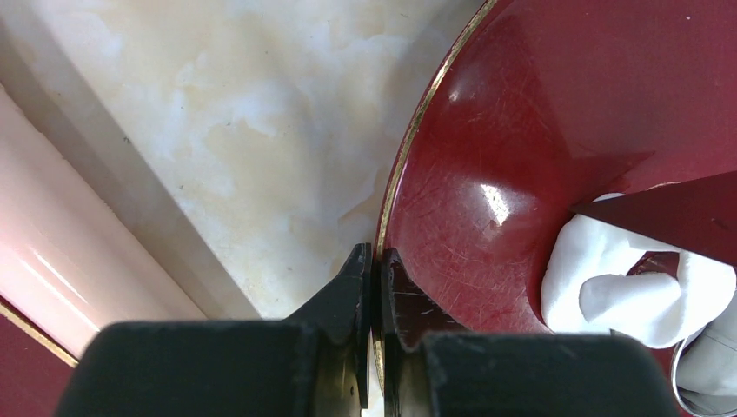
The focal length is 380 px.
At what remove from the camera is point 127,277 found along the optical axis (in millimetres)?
121

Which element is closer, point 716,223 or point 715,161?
point 716,223

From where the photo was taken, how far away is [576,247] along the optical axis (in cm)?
15.6

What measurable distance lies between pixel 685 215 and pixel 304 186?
0.439 feet

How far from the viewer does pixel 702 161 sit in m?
0.169

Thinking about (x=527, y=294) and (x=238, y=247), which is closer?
(x=238, y=247)

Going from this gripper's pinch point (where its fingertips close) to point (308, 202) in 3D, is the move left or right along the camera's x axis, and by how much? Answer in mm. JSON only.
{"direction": "left", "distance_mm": 26}

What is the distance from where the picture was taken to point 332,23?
132mm

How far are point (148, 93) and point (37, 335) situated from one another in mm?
90

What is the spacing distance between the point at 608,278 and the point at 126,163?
0.188 meters

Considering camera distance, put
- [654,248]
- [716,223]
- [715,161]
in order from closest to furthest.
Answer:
[716,223] < [654,248] < [715,161]

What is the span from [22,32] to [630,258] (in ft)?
0.747

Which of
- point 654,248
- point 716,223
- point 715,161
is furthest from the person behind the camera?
point 715,161

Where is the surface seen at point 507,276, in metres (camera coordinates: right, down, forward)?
(0.058, 0.030, 0.162)

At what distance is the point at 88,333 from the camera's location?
119mm

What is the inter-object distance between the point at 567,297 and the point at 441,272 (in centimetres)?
5.7

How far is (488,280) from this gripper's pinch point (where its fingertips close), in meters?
0.051

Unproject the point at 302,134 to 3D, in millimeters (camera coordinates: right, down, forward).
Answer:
(-27, -27, 139)

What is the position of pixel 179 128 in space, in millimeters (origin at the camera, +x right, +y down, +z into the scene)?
(-68, -28, 129)

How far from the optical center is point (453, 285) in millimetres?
157

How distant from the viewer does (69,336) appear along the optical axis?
120 millimetres

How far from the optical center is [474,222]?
15.2 centimetres

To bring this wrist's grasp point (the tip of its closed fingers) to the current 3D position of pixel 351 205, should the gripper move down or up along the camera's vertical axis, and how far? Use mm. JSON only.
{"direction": "up", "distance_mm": 20}

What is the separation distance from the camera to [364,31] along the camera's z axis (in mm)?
135

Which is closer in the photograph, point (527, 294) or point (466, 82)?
point (466, 82)

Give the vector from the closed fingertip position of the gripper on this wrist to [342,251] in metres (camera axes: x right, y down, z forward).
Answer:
(-0.013, -0.002, 0.003)

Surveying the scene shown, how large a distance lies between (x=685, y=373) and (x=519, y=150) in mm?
142
